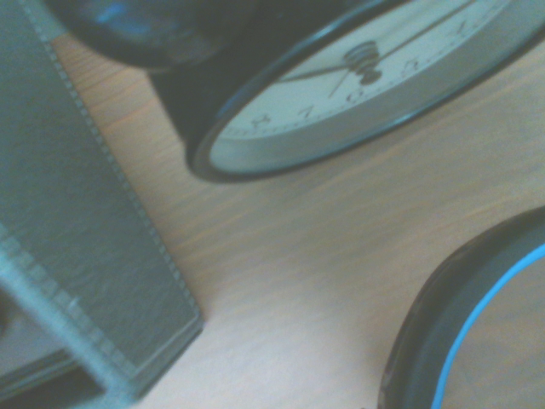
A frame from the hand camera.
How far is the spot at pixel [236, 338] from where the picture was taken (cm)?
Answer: 17.7 centimetres, roughly.
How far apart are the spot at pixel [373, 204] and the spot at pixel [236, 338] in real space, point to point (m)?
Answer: 0.065 metres
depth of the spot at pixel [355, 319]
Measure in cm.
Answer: The depth is 17.6 centimetres.
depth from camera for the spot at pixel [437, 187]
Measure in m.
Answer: About 0.171 metres from the camera.
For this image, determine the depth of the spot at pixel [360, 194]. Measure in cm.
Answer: 17.2 centimetres or so.
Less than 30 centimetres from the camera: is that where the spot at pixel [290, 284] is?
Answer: Yes.
